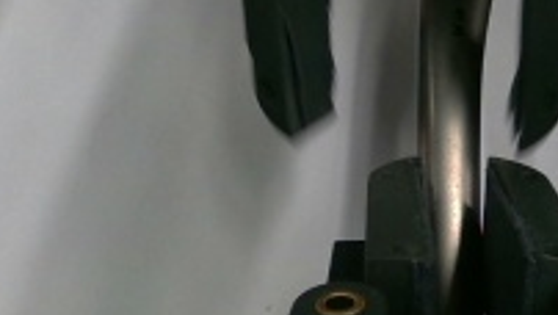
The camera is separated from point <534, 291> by 6.7cm.
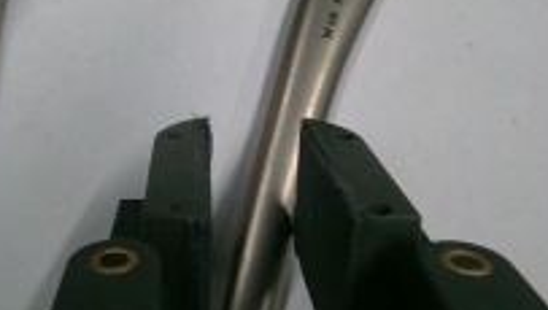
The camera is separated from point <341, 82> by 13.7cm.
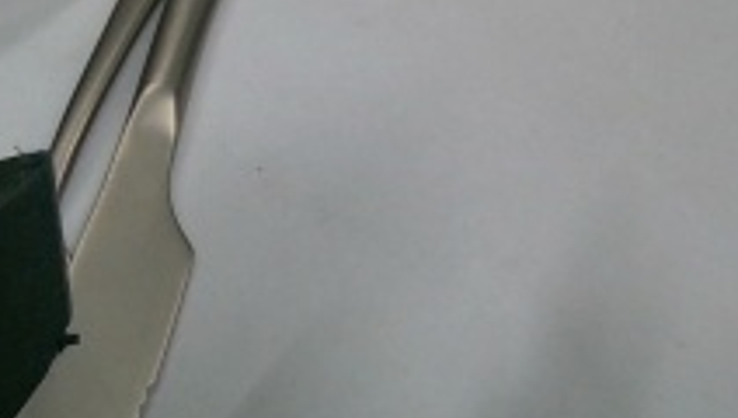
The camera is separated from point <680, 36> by 19.4cm.
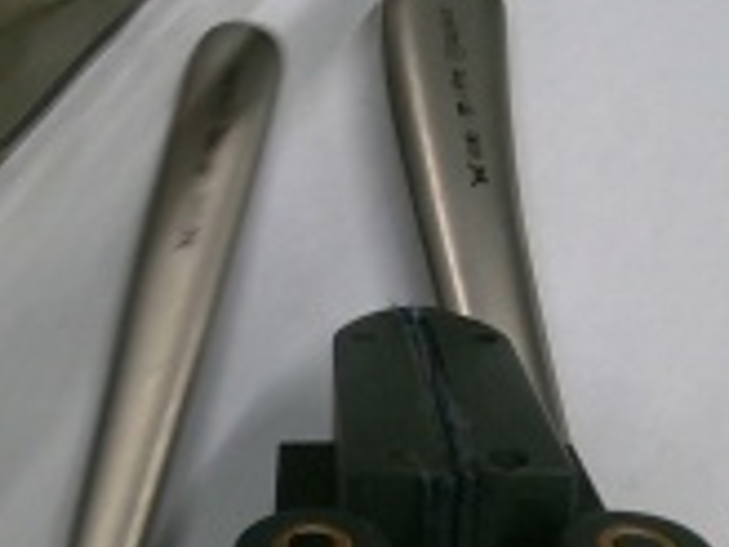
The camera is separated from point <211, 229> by 12.1cm.
